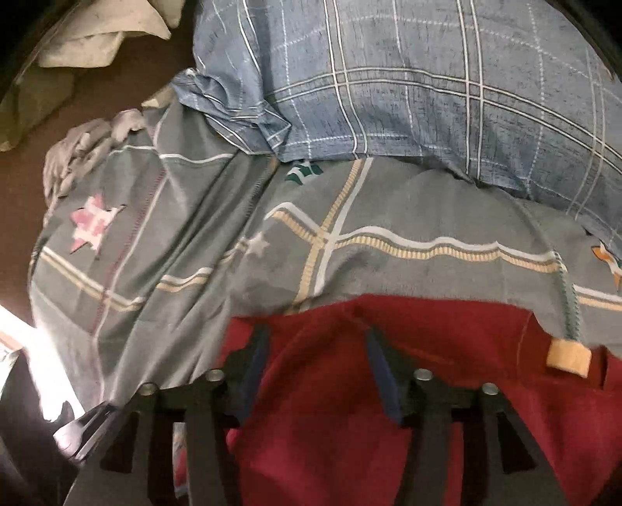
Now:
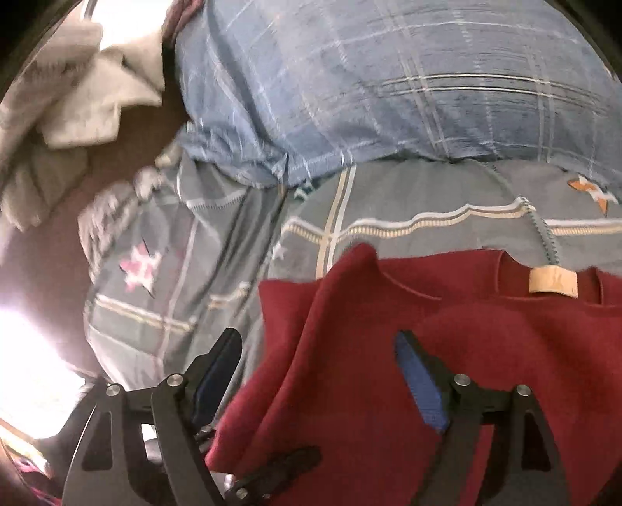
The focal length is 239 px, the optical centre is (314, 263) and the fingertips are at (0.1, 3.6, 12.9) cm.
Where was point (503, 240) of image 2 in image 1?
[529, 296]
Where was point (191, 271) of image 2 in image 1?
[145, 238]
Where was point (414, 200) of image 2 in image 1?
[436, 220]
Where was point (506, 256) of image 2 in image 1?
[533, 319]
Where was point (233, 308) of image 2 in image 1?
[185, 296]
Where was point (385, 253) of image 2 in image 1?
[395, 276]
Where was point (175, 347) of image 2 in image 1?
[114, 328]
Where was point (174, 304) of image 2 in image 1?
[118, 274]
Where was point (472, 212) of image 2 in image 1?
[500, 254]
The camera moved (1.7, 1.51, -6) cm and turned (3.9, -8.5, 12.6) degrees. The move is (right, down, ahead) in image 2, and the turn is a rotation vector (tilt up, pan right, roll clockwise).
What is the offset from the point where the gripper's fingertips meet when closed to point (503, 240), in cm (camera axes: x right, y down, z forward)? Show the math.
Same point in image 1: (529, 296)
Lens distortion: too large to triangulate
Depth by eye ~ 15.2 cm
Right of the camera ~ 15.8 cm
Down from the camera ~ -1.9 cm
Offset = (right, down, depth) - fingertips = (15.8, -1.9, 15.2) - (0.1, 3.6, 12.9) = (15.7, -5.5, 2.3) cm
Between the fingers? no
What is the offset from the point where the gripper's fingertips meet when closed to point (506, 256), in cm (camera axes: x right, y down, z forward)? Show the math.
Same point in image 1: (533, 319)
Lens distortion: too large to triangulate
Depth by eye ~ 13.6 cm
Right of the camera ~ 14.4 cm
Down from the camera ~ -0.5 cm
Offset = (right, down, depth) - fingertips = (14.4, -0.5, 13.6) - (0.1, 3.6, 12.9) = (14.3, -4.1, 0.7) cm
Between the fingers? no
